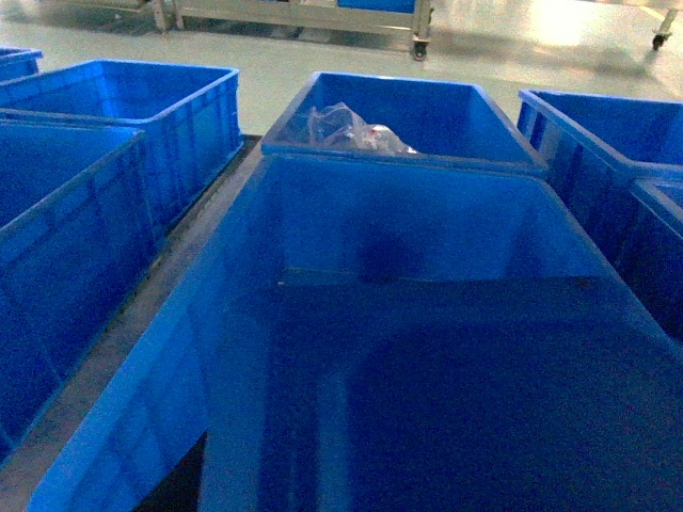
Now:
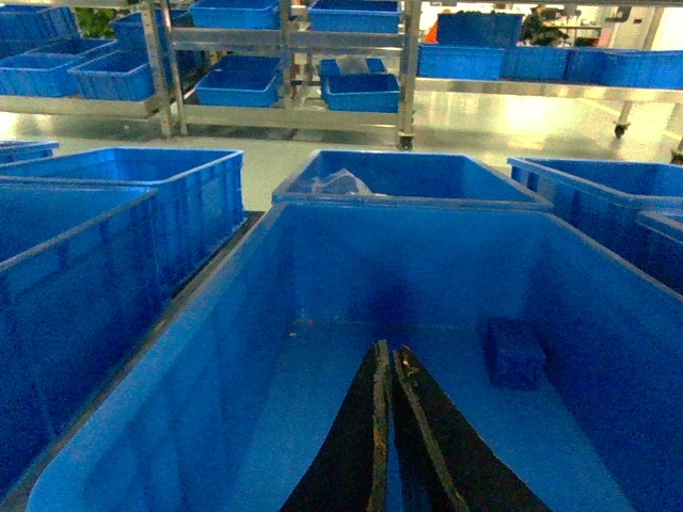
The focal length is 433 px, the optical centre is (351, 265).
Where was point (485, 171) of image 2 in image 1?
[491, 111]
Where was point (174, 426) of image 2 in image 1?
[154, 417]
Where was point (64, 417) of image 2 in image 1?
[68, 363]
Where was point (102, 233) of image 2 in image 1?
[89, 188]
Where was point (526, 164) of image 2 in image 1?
[536, 102]
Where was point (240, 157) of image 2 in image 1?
[236, 77]
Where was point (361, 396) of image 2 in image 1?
on the gripper
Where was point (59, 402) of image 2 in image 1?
[62, 351]
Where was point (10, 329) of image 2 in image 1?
[7, 295]
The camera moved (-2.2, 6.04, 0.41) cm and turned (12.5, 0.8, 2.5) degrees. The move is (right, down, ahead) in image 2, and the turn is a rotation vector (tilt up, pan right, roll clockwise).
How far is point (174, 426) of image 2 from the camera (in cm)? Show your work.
Match in image 1: (154, 417)
Lens distortion: small
With the camera's turn undone = (154, 417) rotated by (-12.5, -0.8, -2.5) degrees = (134, 546)
Shift in y = 546 - 426 = 120 px
Pixels from centre = 546 - 265 = 281 px
Depth = (focal length × move down - pixels from centre × move ahead) / shift = (433 × 6.04 - 281 × 0.41) / 120 = (2615.32 - 115.21) / 120 = 2500.11 / 120 = 20.8 cm
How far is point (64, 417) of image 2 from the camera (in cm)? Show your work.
Match in image 1: (68, 363)
Lens distortion: small
With the camera's turn undone = (68, 363) rotated by (-12.5, -0.8, -2.5) degrees = (43, 485)
Shift in y = 485 - 417 = 68 px
Pixels from centre = 485 - 265 = 220 px
Depth = (focal length × move down - pixels from centre × move ahead) / shift = (433 × 6.04 - 220 × 0.41) / 68 = (2615.32 - 90.2) / 68 = 2525.12 / 68 = 37.1 cm
